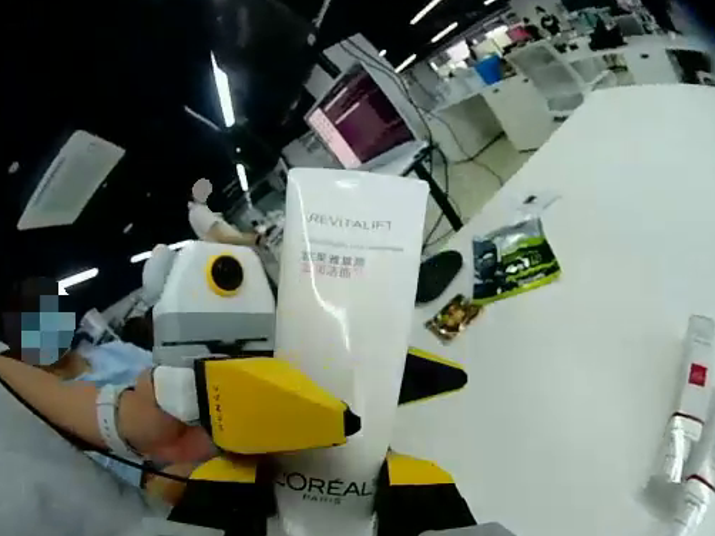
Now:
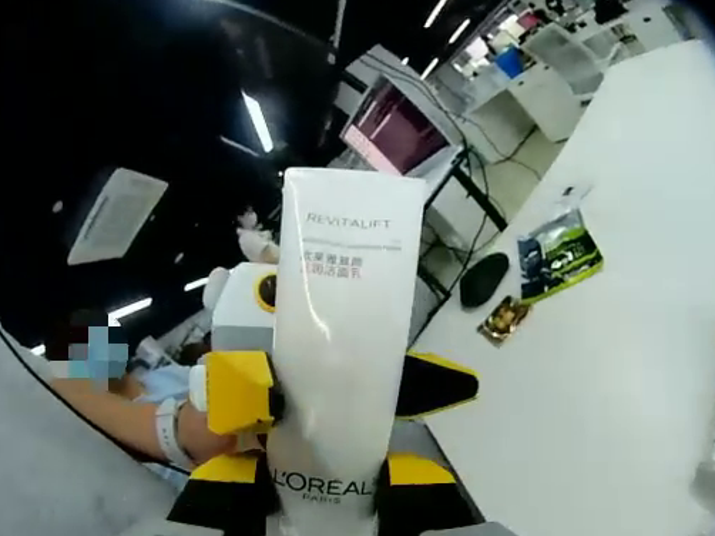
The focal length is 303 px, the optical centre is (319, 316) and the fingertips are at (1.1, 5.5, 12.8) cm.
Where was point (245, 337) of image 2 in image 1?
[201, 323]
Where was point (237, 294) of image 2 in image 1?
[189, 276]
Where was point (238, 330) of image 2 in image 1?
[193, 316]
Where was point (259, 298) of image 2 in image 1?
[212, 281]
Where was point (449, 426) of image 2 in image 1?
[403, 423]
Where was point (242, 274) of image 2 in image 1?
[193, 254]
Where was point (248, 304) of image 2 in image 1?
[202, 287]
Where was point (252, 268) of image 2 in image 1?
[203, 248]
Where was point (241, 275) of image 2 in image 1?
[192, 255]
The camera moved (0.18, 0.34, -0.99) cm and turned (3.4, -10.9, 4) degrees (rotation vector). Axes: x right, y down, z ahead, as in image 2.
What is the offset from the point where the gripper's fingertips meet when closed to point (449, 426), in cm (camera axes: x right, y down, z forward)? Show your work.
Same point in image 1: (403, 423)
Lens distortion: too large to triangulate
Depth ≈ 26.9 cm
Right of the camera ≈ 13.1 cm
Down from the camera ≈ 11.1 cm
Offset = (right, down, depth) - fingertips = (13.1, 11.1, 26.9) - (1.1, 5.5, 12.8) = (12.0, 5.6, 14.1) cm
Would the fingertips close on that exact spot? no
